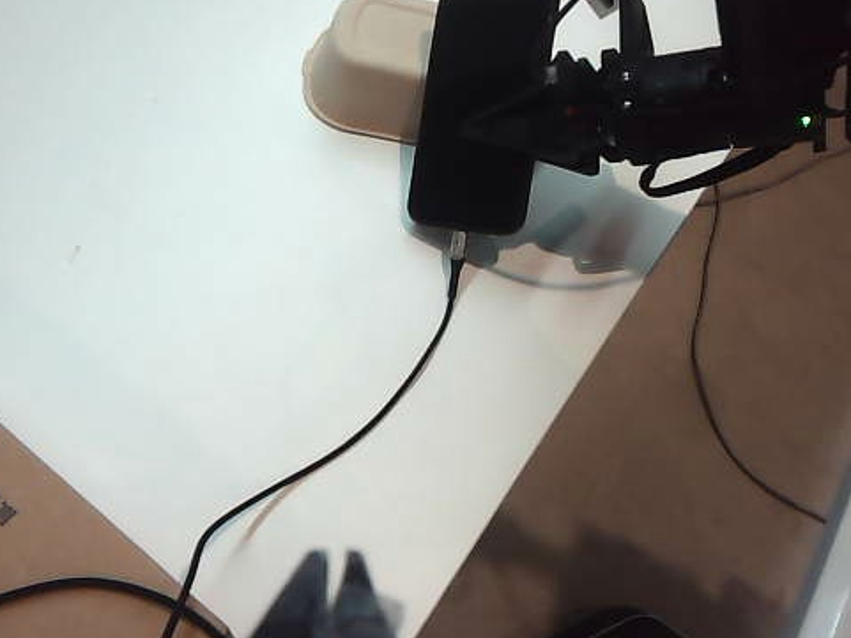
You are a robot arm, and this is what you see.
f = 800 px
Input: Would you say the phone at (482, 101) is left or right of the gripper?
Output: Looks like right.
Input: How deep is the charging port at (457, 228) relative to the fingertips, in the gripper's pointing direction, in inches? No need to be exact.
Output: Approximately 16 inches.
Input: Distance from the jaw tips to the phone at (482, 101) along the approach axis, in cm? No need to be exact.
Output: Close to 44 centimeters.
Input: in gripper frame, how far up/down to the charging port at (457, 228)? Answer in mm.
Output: For the arm to point straight at the charging port at (457, 228), its up/down shift in the gripper frame is 154 millimeters down.
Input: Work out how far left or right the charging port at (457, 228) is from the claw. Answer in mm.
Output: Roughly 34 millimeters to the right for the charging port at (457, 228).
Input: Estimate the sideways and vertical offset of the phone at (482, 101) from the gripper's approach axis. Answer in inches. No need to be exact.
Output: To line the gripper up with the phone at (482, 101) in its own frame, it should move 2 inches to the right and 3 inches down.
